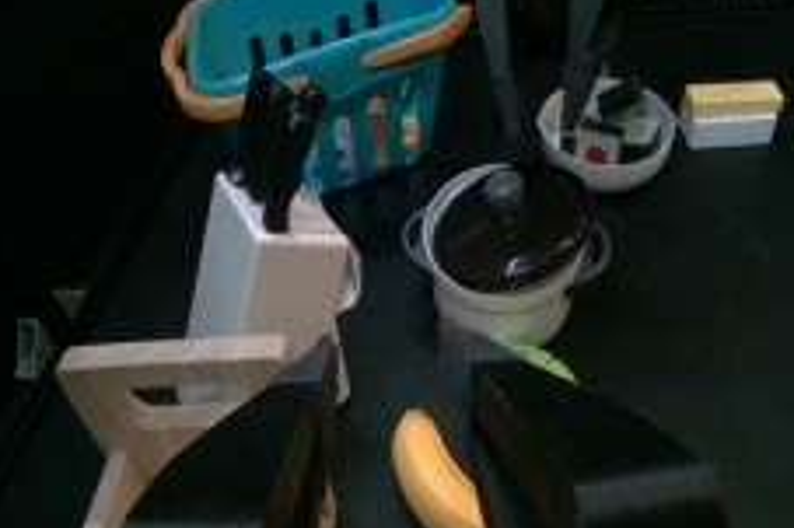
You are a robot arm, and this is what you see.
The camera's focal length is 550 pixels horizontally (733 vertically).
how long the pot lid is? 10 cm end to end.
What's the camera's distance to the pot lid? It's roughly 34 cm from the lens.
